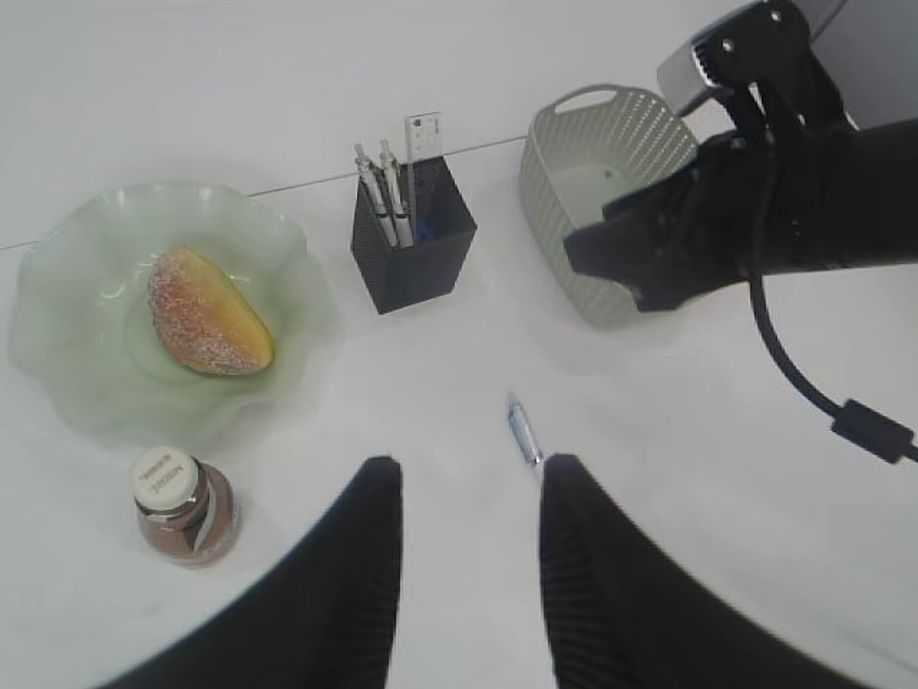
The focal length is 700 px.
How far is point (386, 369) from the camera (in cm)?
60.3
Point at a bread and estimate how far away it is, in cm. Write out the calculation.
Pixel: (205, 322)
Edge pixels: (156, 260), (243, 374)
Apparent size = sqrt((243 - 156)**2 + (374 - 260)**2) = 143 px
Real size ~ 11.1 cm
Depth = focal length * real size / apparent size = 700 * 11.1 / 143 = 54.3 cm
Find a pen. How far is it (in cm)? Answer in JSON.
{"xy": [365, 165], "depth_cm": 53.4}
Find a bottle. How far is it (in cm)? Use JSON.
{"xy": [187, 503], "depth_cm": 38.4}
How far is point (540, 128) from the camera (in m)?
0.658
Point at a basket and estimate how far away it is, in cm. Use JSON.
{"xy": [594, 154], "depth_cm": 73.4}
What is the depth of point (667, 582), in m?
0.080
